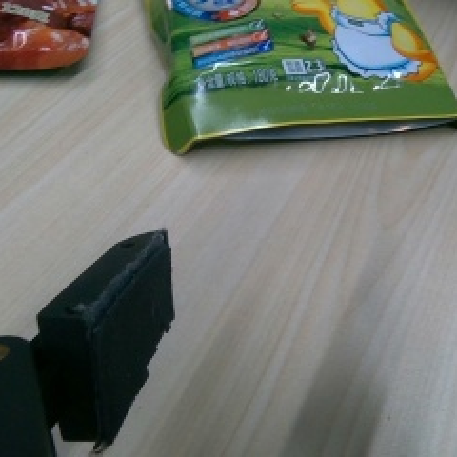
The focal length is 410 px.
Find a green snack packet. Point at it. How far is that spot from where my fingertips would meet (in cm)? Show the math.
Where the fingertips would meet: pixel (330, 252), depth ≈ 11.2 cm
Green snack packet: pixel (299, 69), depth ≈ 17.5 cm
Ahead = object depth − fingertip depth = 17.5 − 11.2 = 6.3 cm
Right of the fingertips ≈ -0.7 cm
Down from the fingertips ≈ -7.4 cm
Straight-line distance = √(ahead² + right² + down²) = √(6.3² + (-0.7)² + (-7.4)²) = 9.7 cm
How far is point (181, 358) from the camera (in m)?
0.122
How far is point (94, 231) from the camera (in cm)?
13.9
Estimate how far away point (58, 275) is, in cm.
13.0
